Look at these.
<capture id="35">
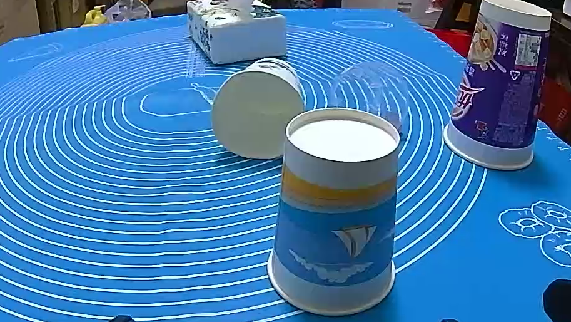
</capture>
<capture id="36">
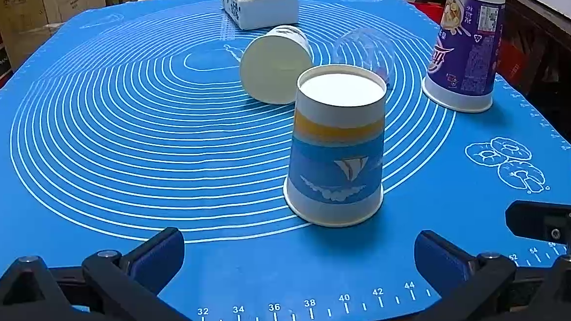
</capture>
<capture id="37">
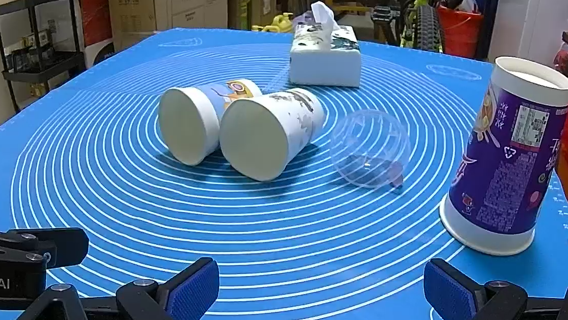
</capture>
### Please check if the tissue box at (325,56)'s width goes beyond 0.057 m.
yes

